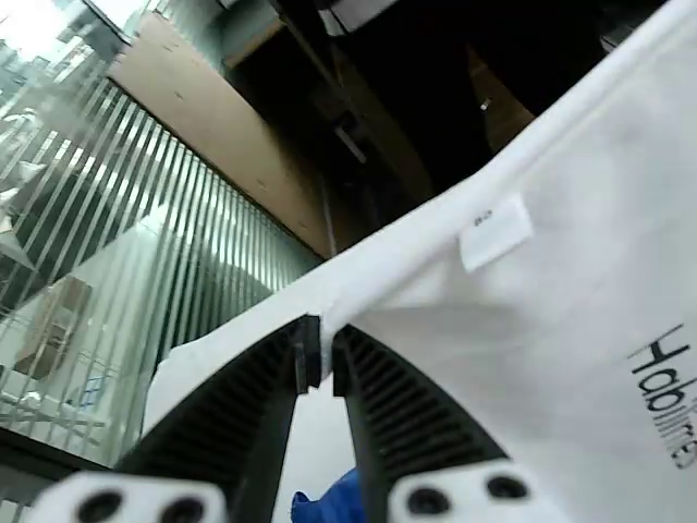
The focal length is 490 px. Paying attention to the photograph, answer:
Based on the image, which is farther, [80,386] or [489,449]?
[80,386]

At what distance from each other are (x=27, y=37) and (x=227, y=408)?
1.55m

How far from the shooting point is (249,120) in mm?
1904

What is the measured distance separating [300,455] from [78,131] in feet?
3.52

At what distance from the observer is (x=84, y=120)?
1252 millimetres

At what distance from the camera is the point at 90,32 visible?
59.12 inches

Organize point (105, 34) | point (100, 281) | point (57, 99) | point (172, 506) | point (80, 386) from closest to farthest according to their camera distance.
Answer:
point (172, 506) < point (80, 386) < point (100, 281) < point (57, 99) < point (105, 34)

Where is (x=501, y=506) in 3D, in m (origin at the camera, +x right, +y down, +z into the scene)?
(0.022, 0.035, 0.071)

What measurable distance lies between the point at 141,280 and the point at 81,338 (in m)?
0.21

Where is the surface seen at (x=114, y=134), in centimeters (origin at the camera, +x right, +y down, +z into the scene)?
(-61.7, -33.6, 130.9)

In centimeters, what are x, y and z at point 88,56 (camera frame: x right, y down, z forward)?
(-74.7, -59.3, 142.4)

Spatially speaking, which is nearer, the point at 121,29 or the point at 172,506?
the point at 172,506

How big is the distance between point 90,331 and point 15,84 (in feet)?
2.14

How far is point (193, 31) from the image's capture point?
6.699 feet

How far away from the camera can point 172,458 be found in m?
0.08

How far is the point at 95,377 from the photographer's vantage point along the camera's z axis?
2.868ft

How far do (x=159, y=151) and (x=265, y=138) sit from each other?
570 mm

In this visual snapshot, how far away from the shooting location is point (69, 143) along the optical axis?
3.820 feet

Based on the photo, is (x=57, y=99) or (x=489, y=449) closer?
(x=489, y=449)

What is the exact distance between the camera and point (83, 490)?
0.236 ft

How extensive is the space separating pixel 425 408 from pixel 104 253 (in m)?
1.10

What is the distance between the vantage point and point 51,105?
1195 millimetres

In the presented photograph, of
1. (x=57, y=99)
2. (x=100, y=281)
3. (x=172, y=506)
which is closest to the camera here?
(x=172, y=506)
